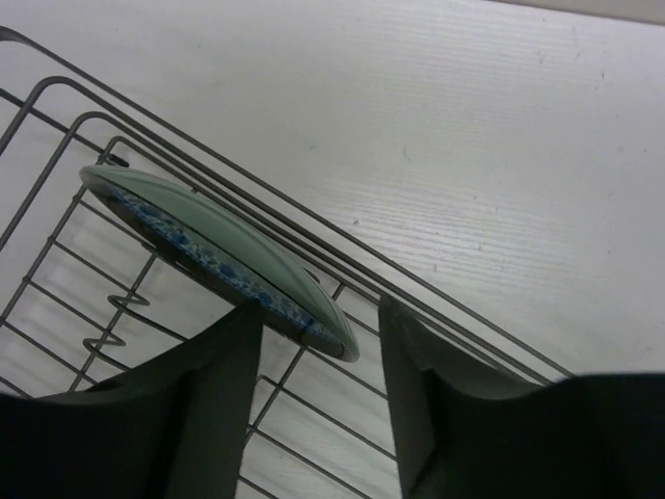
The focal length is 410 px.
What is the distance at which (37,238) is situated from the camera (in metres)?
0.272

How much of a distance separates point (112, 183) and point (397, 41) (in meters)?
0.212

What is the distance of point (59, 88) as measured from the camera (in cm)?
27.2

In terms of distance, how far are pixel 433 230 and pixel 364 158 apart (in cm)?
6.7

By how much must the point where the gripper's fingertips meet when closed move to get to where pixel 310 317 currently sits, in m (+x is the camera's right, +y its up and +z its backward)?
(-0.004, -0.006, -0.013)

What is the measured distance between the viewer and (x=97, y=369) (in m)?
0.272

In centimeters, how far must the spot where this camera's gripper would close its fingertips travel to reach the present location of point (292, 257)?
12.6

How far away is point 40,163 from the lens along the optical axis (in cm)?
27.2

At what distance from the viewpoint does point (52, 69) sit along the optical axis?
0.272 metres

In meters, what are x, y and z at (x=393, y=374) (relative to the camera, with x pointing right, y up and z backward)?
(0.016, -0.033, -0.111)

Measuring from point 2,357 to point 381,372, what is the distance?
25.5 cm

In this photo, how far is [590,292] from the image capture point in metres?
0.275

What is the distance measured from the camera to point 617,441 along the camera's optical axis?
30mm

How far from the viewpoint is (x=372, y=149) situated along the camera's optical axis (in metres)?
0.274

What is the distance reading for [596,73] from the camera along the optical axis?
27.5 cm

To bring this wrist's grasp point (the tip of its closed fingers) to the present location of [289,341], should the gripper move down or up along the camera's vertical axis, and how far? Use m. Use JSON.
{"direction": "down", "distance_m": 0.040}

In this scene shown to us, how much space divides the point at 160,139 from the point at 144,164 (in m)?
0.020

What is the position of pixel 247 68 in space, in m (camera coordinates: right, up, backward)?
(-0.058, 0.123, -0.273)

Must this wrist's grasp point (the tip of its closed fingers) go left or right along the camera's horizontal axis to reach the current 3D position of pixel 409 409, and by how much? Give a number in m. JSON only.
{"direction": "right", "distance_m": 0.021}

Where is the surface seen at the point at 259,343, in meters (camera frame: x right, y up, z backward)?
(-0.025, -0.031, -0.138)

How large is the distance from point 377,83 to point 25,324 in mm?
287

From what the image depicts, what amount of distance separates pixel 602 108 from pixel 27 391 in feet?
1.418
